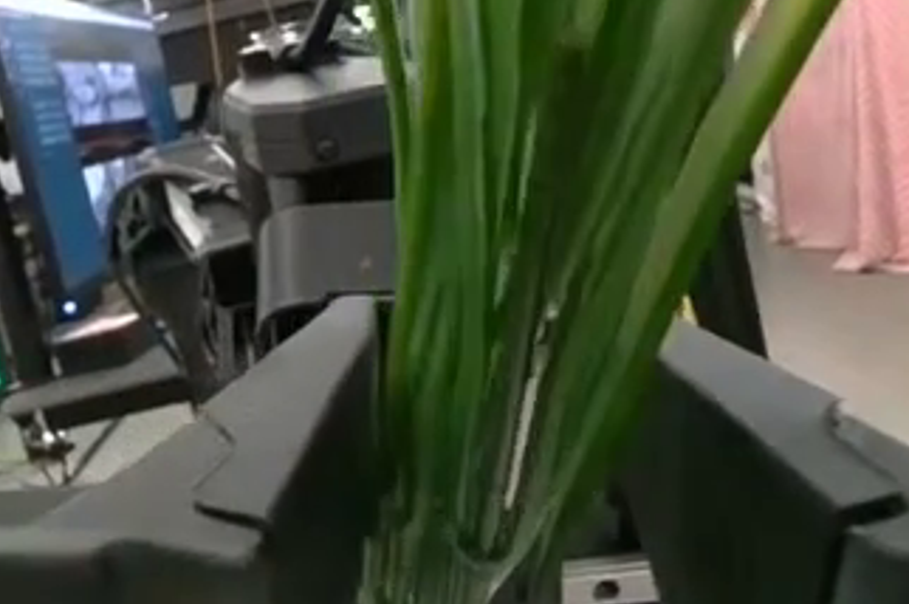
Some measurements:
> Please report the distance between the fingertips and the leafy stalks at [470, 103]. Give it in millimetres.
35 millimetres
